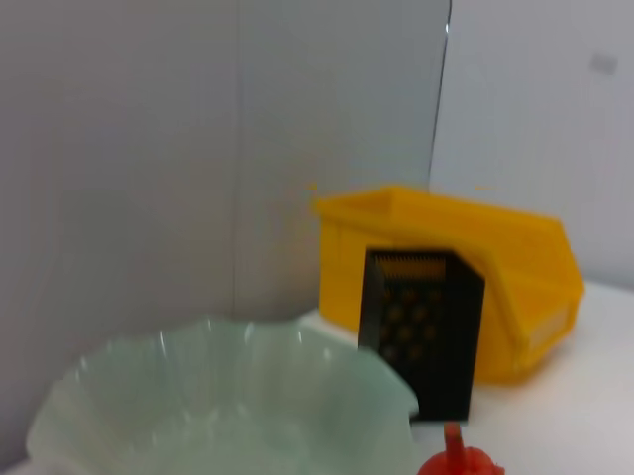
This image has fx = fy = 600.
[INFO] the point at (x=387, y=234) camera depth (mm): 515
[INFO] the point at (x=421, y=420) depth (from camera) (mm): 437
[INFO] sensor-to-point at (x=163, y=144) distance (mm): 451
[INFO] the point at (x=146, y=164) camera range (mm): 441
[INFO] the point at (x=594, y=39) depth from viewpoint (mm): 738
